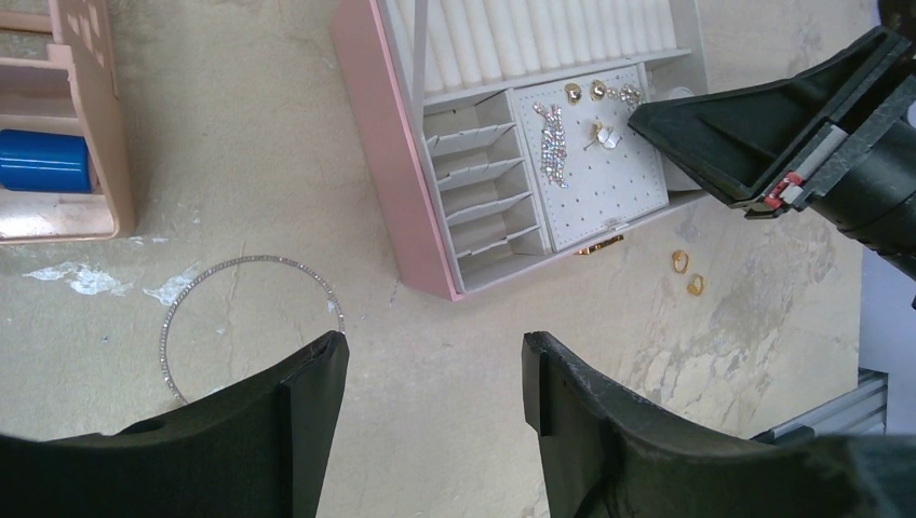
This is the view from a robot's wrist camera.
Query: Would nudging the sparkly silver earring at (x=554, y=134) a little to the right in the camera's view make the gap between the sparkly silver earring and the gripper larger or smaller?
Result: larger
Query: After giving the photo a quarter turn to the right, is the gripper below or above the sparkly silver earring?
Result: above
